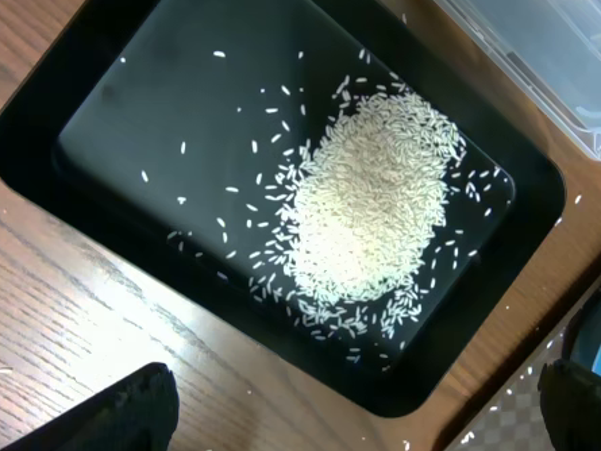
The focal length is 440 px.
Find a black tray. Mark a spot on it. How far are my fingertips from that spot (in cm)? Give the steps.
Where the fingertips would meet: at (351, 384), depth ~ 9.5 cm
Black tray: at (131, 91), depth ~ 24.5 cm
Ahead = object depth - fingertip depth = 24.5 - 9.5 = 15.0 cm
Right of the fingertips ~ -12.5 cm
Down from the fingertips ~ -11.1 cm
Distance = sqrt(ahead**2 + right**2 + down**2) = sqrt(15.0**2 + (-12.5)**2 + (-11.1)**2) = 22.5 cm
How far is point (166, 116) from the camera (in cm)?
25.0
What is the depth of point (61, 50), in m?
0.20
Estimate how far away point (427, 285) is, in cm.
29.9
